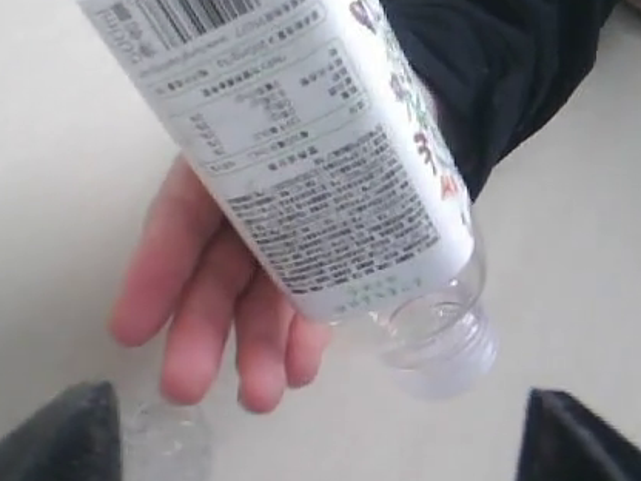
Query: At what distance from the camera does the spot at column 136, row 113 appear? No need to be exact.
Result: 0.34 m.
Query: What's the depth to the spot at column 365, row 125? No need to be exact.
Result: 0.18 m.
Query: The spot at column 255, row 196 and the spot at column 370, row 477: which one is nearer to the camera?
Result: The spot at column 255, row 196.
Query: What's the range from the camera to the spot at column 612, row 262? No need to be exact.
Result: 0.53 m.
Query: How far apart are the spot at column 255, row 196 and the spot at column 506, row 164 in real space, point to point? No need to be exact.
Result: 0.33 m.
